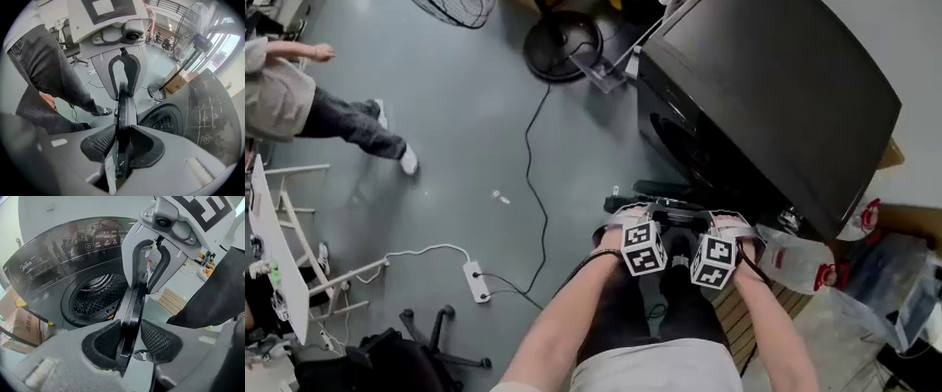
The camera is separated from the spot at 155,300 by 37 inches.
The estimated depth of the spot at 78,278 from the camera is 8 inches.
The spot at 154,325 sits 3 inches from the camera.
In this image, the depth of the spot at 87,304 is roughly 18 inches.
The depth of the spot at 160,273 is 4 inches.
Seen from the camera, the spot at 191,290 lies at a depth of 45 inches.
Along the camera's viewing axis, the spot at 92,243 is 6 inches out.
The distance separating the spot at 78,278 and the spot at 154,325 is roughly 10 inches.
